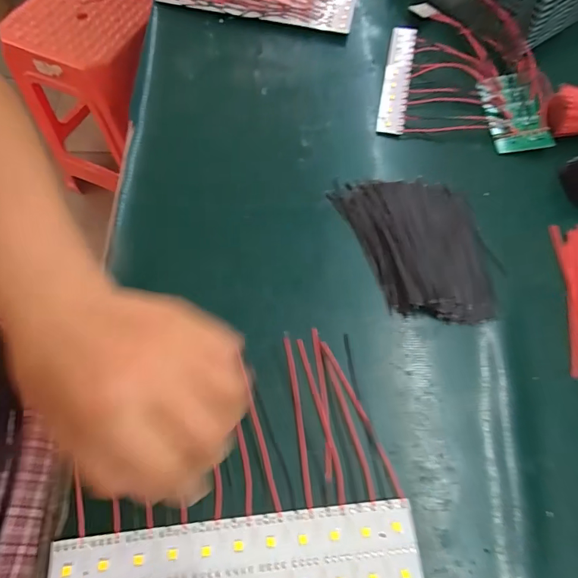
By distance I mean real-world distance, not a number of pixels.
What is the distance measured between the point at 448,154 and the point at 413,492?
288 millimetres

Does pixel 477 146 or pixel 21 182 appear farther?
pixel 477 146

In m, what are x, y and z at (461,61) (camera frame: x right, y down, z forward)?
(0.180, -0.237, 0.405)

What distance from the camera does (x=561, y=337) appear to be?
294 millimetres

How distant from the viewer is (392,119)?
1.239 feet

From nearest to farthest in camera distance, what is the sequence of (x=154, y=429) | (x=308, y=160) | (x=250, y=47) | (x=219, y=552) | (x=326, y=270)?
1. (x=154, y=429)
2. (x=219, y=552)
3. (x=326, y=270)
4. (x=308, y=160)
5. (x=250, y=47)

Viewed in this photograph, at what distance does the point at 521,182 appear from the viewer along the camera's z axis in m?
0.353

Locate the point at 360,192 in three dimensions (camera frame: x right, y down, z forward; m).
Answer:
(0.063, -0.084, 0.339)

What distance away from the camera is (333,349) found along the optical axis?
28.7 centimetres

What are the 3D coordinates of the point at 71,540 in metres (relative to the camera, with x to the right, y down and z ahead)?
(-0.128, 0.148, 0.228)

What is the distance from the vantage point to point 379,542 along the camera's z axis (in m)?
0.236

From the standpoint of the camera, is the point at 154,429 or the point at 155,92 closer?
the point at 154,429

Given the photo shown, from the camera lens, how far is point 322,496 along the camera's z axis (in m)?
0.247

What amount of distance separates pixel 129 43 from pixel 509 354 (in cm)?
98.5

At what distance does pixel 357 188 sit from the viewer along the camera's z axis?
0.342 meters

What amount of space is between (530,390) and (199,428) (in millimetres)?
235

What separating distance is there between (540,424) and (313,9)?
46.9 cm

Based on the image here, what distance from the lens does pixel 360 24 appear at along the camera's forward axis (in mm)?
441

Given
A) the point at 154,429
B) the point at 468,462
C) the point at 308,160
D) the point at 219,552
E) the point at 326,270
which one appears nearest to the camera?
the point at 154,429

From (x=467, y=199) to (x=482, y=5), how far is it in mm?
241

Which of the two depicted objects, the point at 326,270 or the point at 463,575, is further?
the point at 326,270

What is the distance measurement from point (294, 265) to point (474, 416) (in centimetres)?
17.2

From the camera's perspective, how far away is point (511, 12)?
0.401m
